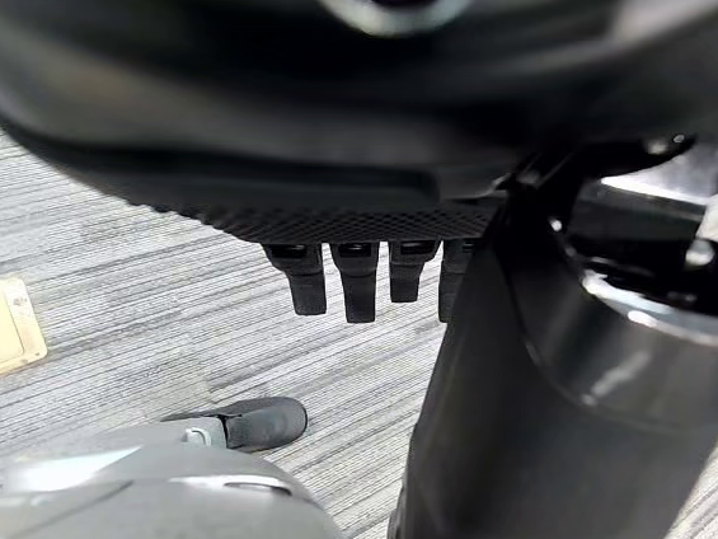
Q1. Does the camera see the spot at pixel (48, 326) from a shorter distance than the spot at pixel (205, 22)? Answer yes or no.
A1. no

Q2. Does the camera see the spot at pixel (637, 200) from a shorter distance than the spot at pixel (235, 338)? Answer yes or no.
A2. yes

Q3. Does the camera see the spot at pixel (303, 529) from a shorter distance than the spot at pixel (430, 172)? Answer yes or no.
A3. no

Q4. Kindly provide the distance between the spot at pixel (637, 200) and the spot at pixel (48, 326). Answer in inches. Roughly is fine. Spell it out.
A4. twenty-six inches

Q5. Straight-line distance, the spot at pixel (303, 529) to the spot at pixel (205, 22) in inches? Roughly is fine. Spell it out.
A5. six inches

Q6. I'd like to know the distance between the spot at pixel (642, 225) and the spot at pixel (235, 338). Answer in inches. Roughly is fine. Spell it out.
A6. twenty-three inches

